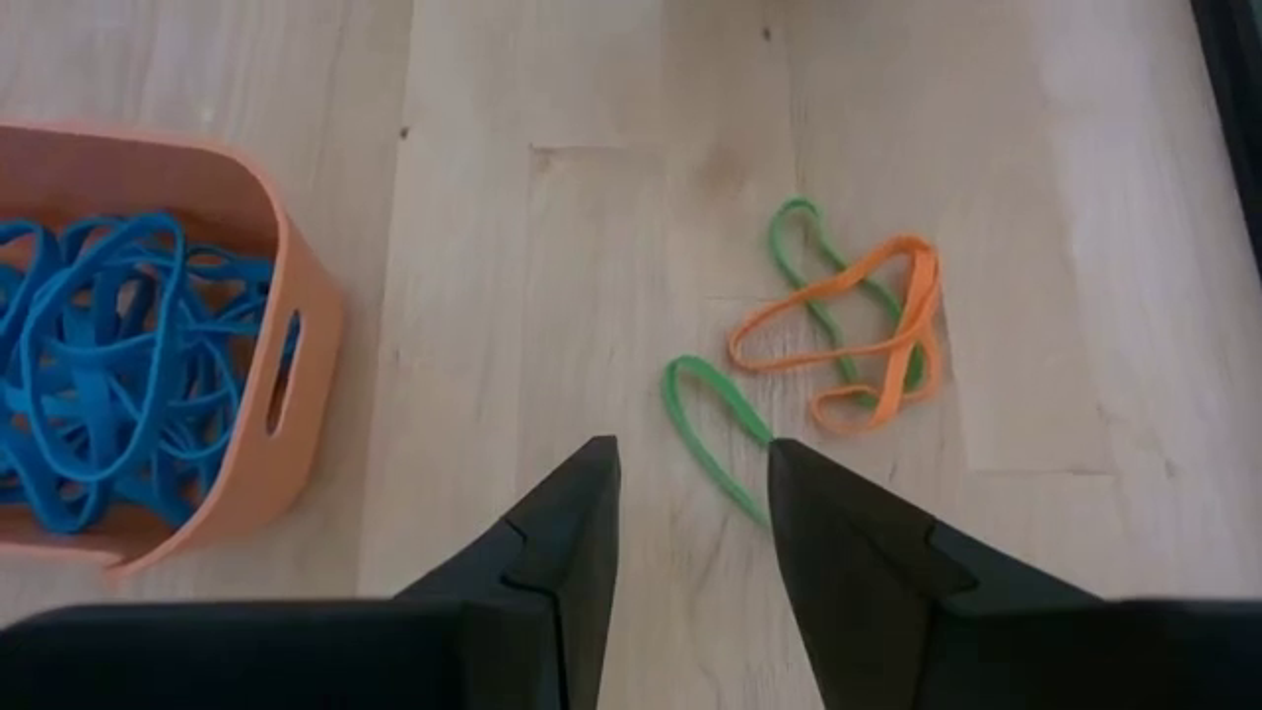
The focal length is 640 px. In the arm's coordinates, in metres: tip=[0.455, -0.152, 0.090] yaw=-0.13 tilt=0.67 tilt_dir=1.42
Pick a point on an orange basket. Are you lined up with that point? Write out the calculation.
Orange basket: pixel (75, 174)
Spot straight below the gripper: (660, 508)
Gap right in the image ≈ -0.160 m
Gap up in the image ≈ 0.082 m
Image right, in the arm's axes = (cos(yaw), sin(yaw)) = (cos(-0.13), sin(-0.13)) = (0.992, -0.130)
Image up, in the arm's axes = (-sin(yaw), cos(yaw)) = (0.130, 0.992)
Move = gap right × image right + gap up × image up = -0.160 × (0.992, -0.130) + 0.082 × (0.130, 0.992) = (-0.148, 0.102) m
Target = tip + move = (0.455, -0.152) + (-0.148, 0.102) = (0.307, -0.050) m
Distance to move = √((-0.148)² + 0.102²) = 0.180 m
Lined up (within 0.02 m)? 0.180 ≥ 0.02, so no
